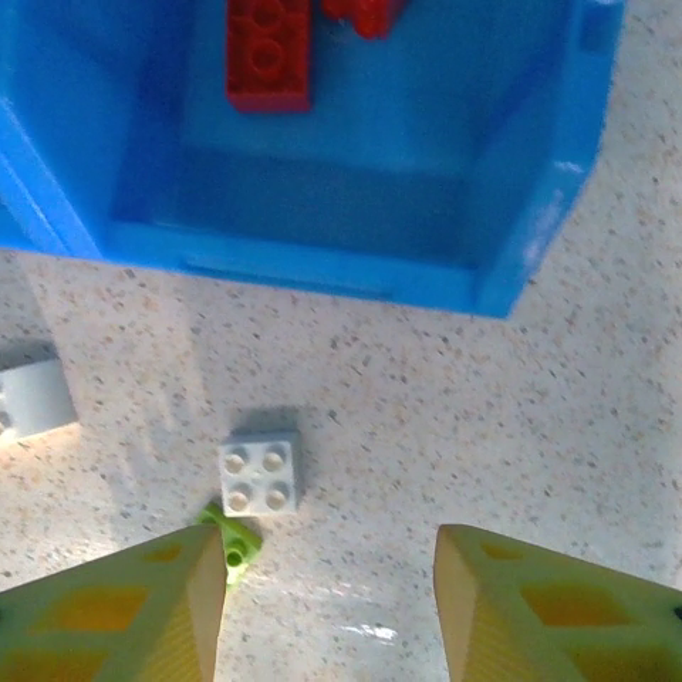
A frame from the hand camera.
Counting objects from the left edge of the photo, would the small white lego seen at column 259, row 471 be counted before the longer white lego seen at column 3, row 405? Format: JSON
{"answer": "no"}
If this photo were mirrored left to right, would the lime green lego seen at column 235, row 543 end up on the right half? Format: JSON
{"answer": "yes"}
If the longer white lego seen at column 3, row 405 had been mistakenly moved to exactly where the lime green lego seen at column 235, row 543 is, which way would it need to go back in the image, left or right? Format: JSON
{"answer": "left"}
